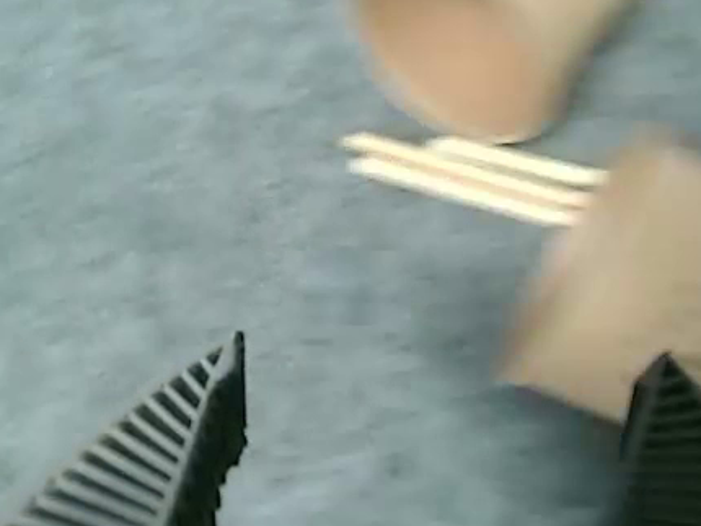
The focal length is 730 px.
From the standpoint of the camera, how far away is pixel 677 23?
0.777 feet

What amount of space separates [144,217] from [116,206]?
1.1cm

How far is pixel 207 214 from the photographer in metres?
0.242

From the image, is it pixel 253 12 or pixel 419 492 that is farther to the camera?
pixel 253 12

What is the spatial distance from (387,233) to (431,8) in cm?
7.1

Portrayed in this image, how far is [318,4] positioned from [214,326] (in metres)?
0.119

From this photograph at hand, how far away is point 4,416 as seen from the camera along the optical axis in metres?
0.235

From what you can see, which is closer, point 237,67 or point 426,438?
point 426,438

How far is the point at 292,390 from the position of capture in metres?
0.224

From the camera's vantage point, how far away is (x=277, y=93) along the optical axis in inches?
9.82

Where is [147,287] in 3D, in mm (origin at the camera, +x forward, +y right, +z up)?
(239, -67, -8)

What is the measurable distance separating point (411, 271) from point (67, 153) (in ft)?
0.424

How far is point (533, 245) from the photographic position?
0.225 meters

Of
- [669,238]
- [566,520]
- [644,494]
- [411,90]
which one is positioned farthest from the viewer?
[411,90]

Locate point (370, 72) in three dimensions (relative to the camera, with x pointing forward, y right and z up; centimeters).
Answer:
(24.7, 0.7, 6.4)

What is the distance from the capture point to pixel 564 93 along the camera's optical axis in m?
0.236

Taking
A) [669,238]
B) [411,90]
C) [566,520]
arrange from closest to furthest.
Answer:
[669,238]
[566,520]
[411,90]

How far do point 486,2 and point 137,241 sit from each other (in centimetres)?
13.7

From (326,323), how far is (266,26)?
4.29 inches

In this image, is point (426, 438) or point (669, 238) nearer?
point (669, 238)

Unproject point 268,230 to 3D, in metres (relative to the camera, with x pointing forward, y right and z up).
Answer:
(0.238, -0.027, 0.011)

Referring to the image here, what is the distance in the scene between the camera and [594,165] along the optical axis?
9.01 inches

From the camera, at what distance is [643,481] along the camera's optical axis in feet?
0.302
